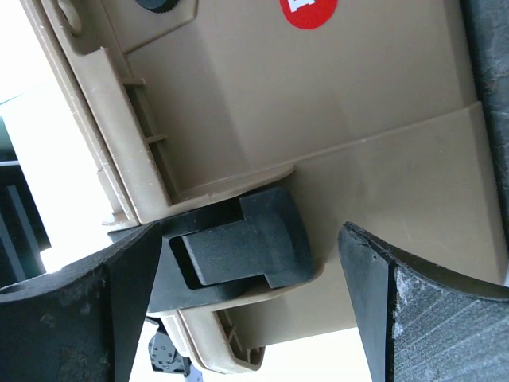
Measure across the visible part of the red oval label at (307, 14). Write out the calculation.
True size ≈ 2.1 cm
Opposite edges: (285, 14), (332, 14)
Apparent size = 332 - 285 = 47 px
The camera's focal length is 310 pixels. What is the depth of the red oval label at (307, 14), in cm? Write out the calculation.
Depth = focal length * true size / apparent size = 310 * 2.1 / 47 = 13.9 cm
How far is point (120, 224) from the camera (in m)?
0.16
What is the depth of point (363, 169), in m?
0.15
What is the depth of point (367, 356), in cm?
11.6
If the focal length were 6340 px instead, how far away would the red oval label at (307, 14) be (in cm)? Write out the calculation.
Depth = focal length * true size / apparent size = 6340 * 2.1 / 47 = 283.3 cm
